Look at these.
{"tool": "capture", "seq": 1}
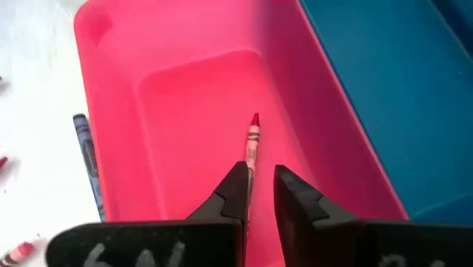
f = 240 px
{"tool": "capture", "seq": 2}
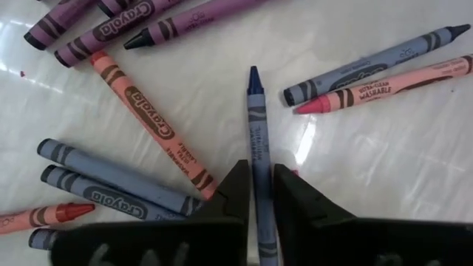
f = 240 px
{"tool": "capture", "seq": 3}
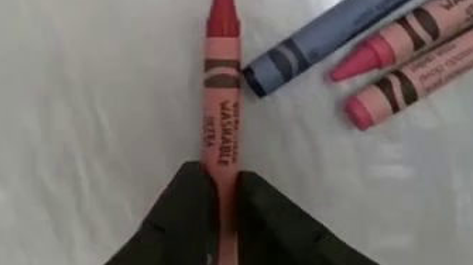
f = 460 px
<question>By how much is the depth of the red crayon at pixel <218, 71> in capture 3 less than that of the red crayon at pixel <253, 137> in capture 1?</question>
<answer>0.085 metres</answer>
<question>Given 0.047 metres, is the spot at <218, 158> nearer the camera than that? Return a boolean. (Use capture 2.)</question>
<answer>false</answer>
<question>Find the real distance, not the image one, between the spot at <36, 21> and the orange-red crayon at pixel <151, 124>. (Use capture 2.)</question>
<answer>0.073 metres</answer>
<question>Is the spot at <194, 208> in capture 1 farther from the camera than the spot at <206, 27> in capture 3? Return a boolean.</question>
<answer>true</answer>
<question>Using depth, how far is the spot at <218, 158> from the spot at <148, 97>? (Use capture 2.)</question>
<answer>0.043 metres</answer>
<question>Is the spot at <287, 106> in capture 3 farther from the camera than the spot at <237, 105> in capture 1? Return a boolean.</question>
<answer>false</answer>
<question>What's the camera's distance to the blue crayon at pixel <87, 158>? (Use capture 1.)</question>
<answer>0.178 metres</answer>
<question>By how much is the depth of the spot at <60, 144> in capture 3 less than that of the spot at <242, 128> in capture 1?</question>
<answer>0.090 metres</answer>
